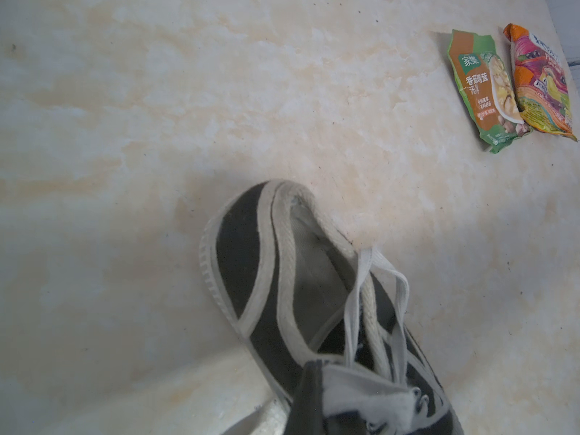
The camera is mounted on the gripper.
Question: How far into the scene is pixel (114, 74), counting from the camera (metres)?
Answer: Close to 0.171 metres.

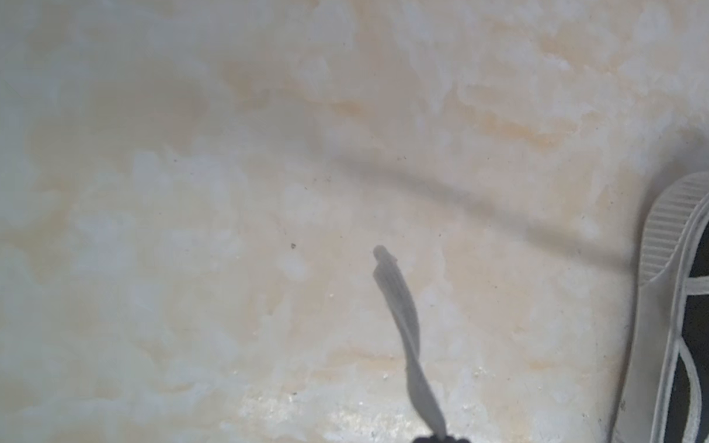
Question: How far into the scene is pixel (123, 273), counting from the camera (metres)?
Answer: Close to 0.220 metres.

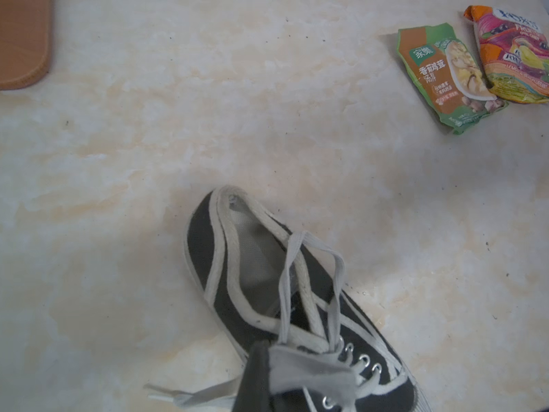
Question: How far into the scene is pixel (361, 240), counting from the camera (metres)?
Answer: Close to 0.229 metres.

